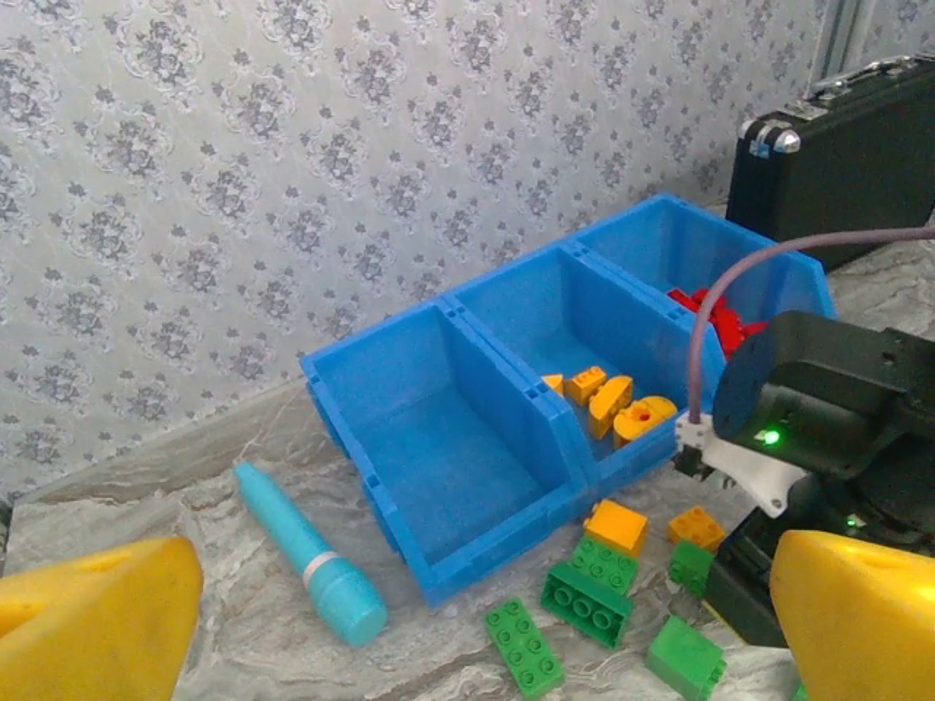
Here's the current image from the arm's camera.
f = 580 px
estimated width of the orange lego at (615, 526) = 4 cm
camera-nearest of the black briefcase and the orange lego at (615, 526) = The orange lego
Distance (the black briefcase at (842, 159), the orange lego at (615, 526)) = 42 cm
